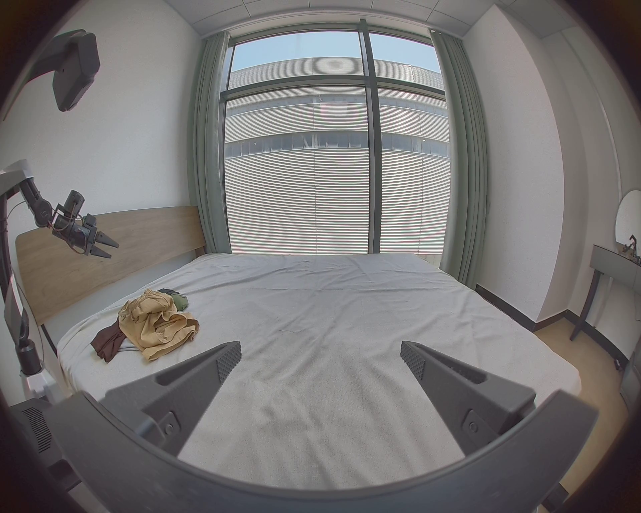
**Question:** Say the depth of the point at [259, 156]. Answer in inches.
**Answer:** 56.1 in.

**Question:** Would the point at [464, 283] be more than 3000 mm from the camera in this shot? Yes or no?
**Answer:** No.

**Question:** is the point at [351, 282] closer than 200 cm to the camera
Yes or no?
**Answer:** Yes.

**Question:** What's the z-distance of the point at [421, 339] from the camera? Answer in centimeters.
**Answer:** 45.4 cm.

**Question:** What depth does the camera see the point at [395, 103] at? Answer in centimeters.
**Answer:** 118.4 cm.

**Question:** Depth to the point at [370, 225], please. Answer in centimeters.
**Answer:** 151.5 cm.

